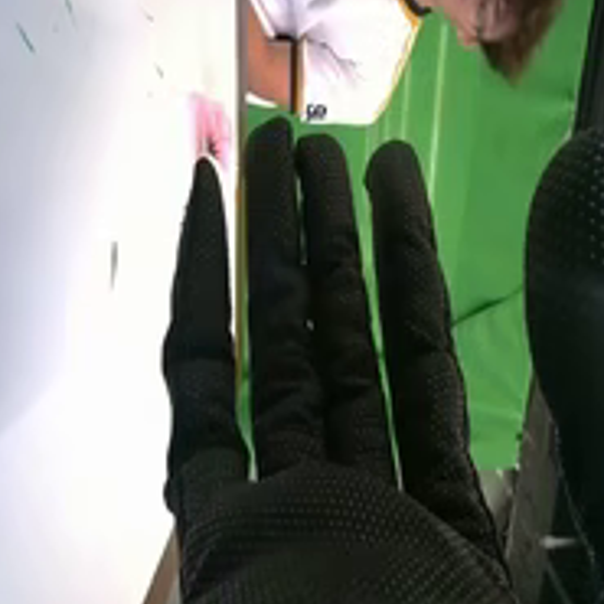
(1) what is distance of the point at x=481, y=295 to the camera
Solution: 1.313 m
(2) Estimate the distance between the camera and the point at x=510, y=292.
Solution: 1.298 m
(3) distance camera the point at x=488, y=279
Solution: 1.301 m
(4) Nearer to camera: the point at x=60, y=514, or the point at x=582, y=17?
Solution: the point at x=60, y=514
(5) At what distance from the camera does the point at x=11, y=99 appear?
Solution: 0.154 m
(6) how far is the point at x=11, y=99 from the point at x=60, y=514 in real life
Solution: 0.106 m
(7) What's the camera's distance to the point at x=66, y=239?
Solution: 0.185 m
